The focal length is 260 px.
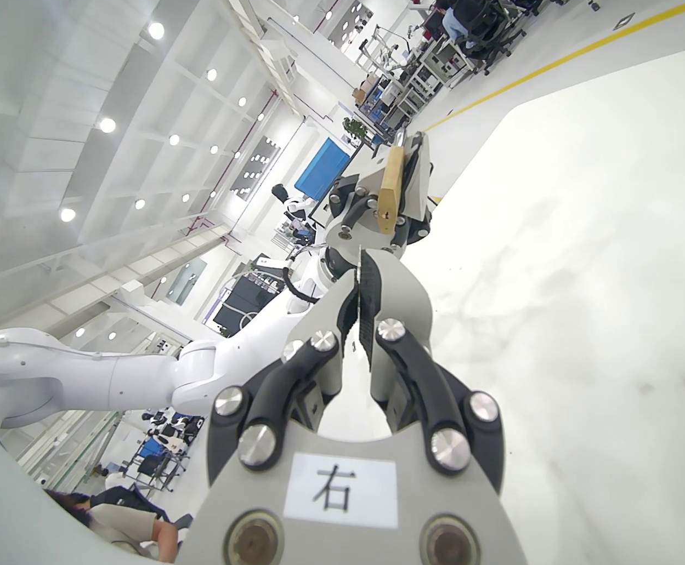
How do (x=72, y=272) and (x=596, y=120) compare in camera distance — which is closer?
(x=596, y=120)

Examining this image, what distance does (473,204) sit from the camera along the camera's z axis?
437 millimetres

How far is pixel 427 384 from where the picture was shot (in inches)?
2.85

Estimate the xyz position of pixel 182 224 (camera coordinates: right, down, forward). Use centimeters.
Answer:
(-340.1, -124.8, 549.0)

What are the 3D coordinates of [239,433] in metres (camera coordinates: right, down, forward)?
(-0.026, 0.039, 0.068)

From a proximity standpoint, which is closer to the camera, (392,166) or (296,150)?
(392,166)

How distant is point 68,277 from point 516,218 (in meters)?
5.363

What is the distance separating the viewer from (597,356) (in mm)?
178

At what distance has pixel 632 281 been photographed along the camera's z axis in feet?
0.589

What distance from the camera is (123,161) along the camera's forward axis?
3385 mm

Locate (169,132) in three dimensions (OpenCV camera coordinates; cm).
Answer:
(-267.1, -232.1, 383.2)

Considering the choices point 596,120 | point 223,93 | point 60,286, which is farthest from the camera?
point 223,93

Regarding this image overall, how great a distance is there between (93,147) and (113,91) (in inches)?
27.19

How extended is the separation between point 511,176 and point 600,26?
2.634m

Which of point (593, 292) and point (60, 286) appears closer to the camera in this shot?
point (593, 292)

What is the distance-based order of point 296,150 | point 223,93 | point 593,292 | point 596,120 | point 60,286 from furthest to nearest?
point 296,150, point 223,93, point 60,286, point 596,120, point 593,292

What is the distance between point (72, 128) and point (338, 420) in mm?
3932

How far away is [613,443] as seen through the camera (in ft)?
0.479

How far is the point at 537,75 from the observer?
6.559 feet

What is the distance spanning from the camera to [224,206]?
575.7 cm

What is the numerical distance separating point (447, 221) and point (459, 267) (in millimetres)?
145

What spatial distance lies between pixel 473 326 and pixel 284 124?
6.708 metres

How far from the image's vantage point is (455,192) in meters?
0.522
